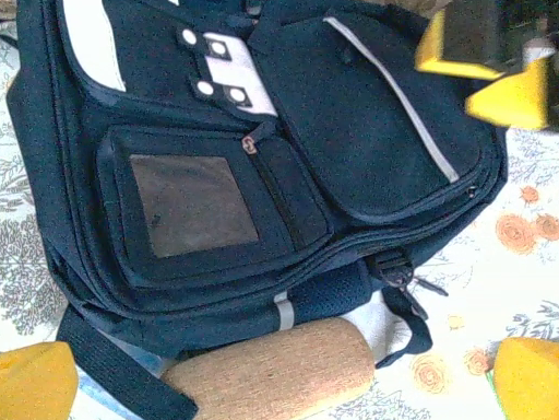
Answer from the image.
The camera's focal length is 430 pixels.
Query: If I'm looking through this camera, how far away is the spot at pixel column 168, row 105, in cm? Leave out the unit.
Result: 32.1
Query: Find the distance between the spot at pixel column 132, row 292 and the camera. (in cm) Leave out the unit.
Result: 24.8
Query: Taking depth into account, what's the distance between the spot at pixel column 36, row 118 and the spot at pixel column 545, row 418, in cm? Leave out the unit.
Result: 29.2
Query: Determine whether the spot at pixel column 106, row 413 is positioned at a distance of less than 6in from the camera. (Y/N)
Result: N.
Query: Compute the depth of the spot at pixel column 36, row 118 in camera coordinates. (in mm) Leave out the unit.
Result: 265
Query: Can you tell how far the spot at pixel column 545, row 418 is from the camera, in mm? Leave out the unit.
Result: 78
